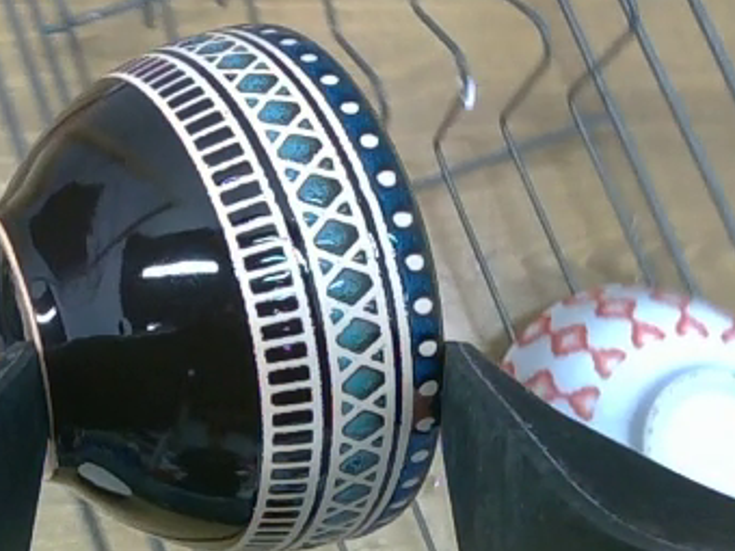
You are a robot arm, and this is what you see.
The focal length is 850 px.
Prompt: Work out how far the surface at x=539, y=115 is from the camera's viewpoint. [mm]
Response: roughly 379 millimetres

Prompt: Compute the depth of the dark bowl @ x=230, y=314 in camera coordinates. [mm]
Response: roughly 133 millimetres

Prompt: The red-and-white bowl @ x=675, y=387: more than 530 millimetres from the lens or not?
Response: no

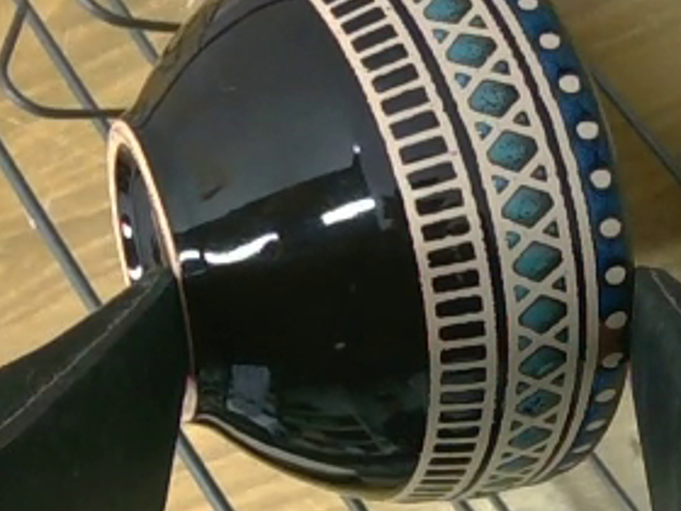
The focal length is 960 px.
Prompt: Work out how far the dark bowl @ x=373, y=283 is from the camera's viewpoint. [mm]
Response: roughly 137 millimetres

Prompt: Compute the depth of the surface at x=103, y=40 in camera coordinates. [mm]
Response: roughly 333 millimetres

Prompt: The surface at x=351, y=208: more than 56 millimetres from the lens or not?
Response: yes

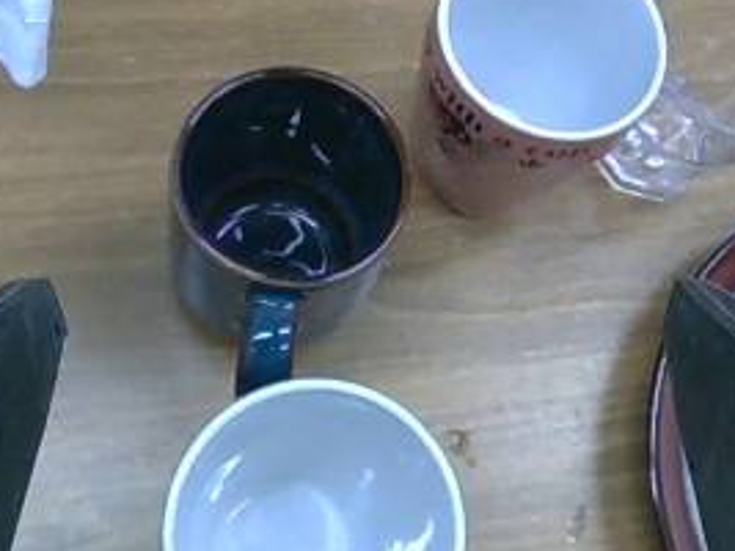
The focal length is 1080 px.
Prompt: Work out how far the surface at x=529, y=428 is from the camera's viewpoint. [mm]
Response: roughly 355 millimetres

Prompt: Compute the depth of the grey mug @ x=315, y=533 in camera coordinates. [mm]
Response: roughly 326 millimetres

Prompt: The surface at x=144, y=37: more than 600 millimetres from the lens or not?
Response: no

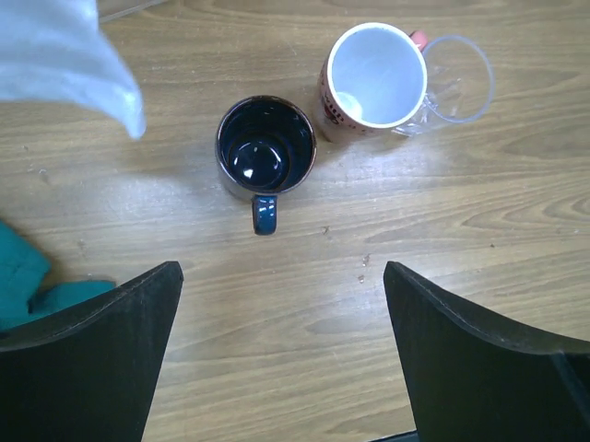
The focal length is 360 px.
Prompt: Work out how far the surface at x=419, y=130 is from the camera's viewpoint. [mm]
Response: roughly 323 millimetres

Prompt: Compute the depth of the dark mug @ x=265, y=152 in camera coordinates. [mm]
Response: roughly 293 millimetres

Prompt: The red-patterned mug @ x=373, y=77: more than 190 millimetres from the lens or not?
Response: yes

